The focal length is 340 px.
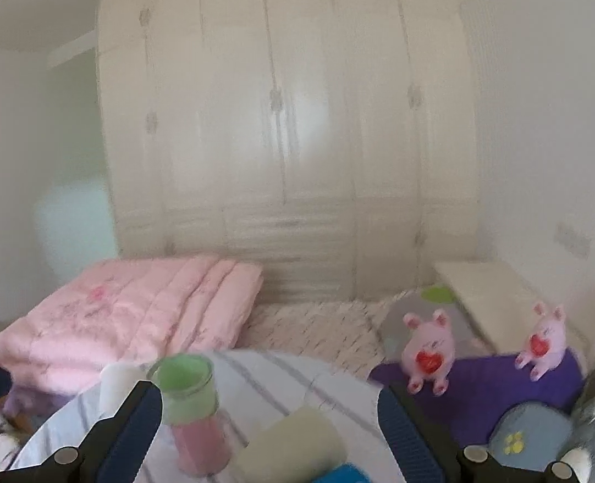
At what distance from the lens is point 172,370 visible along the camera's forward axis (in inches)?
12.26

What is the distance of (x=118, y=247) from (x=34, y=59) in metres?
2.203

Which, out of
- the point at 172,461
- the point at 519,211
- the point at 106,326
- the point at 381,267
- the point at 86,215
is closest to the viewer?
the point at 172,461

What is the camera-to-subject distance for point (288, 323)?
1.509 m

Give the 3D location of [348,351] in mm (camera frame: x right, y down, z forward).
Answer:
(205, 422, 1263)

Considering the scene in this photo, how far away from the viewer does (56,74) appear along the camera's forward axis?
2.316 m

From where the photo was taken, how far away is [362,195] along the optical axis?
77.61 inches

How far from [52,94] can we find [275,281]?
8.934 feet

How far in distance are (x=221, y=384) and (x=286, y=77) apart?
1.804 meters

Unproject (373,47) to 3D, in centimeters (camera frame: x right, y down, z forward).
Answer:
(45.6, -115.4, 172.7)

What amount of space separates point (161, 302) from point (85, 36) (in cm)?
276.4

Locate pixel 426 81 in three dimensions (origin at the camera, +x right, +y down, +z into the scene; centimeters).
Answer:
(76.3, -97.0, 174.6)

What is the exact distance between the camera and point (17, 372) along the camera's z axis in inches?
33.74

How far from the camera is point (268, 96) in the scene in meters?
1.867

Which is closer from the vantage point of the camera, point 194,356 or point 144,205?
point 194,356

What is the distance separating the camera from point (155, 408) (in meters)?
0.099

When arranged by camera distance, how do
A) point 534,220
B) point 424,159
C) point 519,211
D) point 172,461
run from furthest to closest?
point 424,159, point 519,211, point 534,220, point 172,461

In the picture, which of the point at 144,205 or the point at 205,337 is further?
the point at 144,205

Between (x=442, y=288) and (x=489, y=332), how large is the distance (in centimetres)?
40.5

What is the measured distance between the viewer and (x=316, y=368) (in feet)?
1.633

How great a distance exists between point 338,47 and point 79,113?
2245mm

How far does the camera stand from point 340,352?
1260 mm
